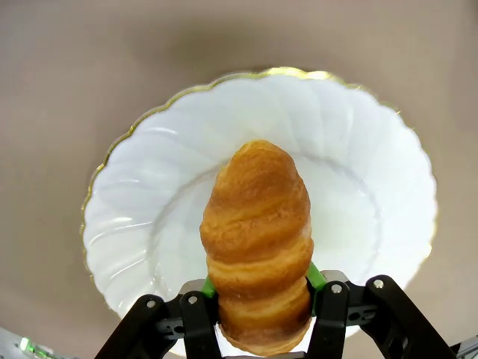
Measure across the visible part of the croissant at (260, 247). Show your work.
Real size: about 4.6 cm
Endpoints: (205, 252), (313, 244)
Size in the image = sqrt((313 - 205)^2 + (252 - 244)^2) = 108 px
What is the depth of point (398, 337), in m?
0.073
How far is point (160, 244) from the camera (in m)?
0.140
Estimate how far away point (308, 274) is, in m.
0.113
